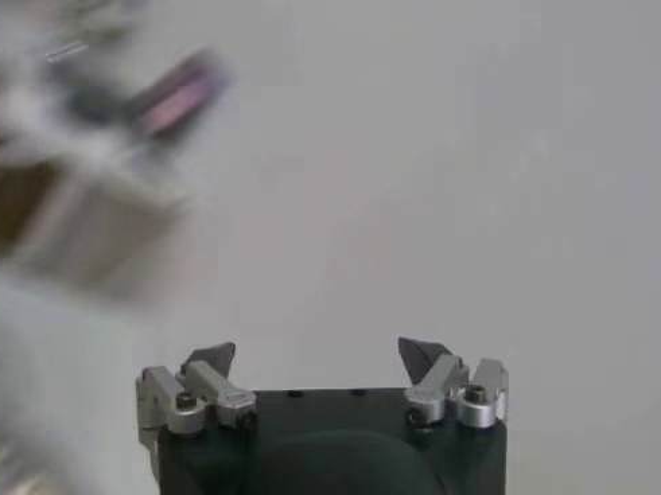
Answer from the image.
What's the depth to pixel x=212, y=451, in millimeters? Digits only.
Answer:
130
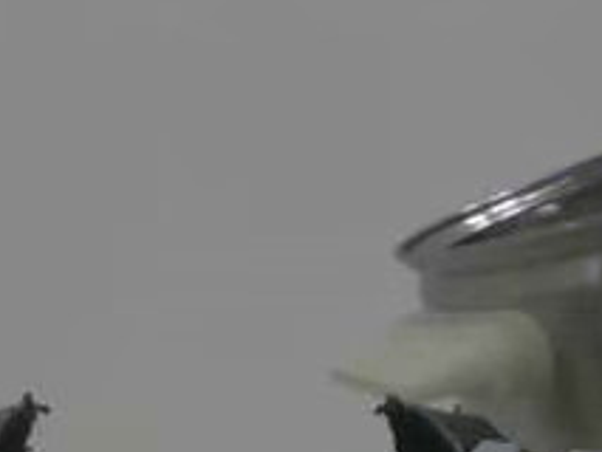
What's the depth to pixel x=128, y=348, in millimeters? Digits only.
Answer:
605
